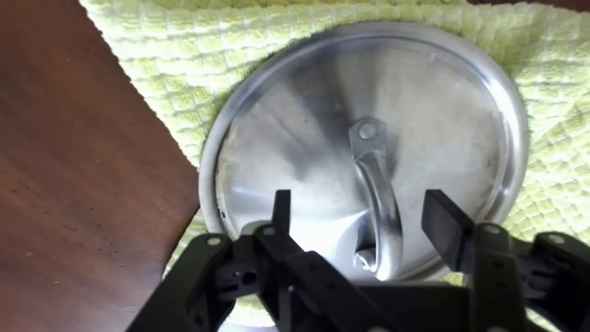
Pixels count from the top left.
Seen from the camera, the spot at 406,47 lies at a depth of 0.165 m.
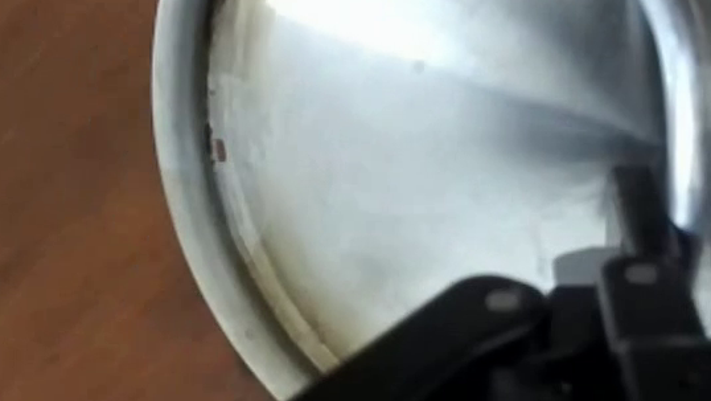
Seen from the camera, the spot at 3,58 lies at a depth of 0.291 m.
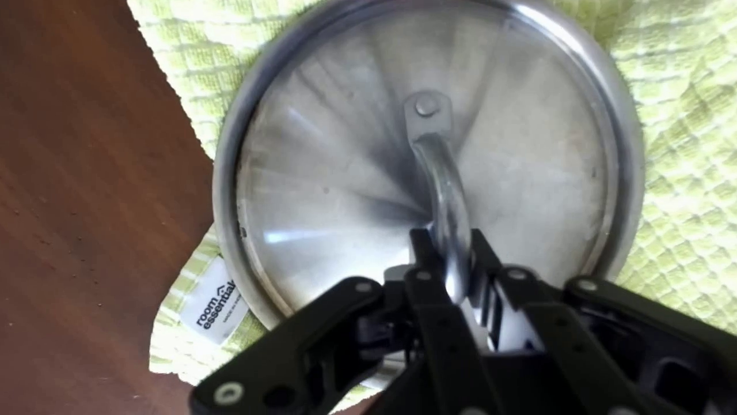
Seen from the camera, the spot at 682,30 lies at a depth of 0.164 m.
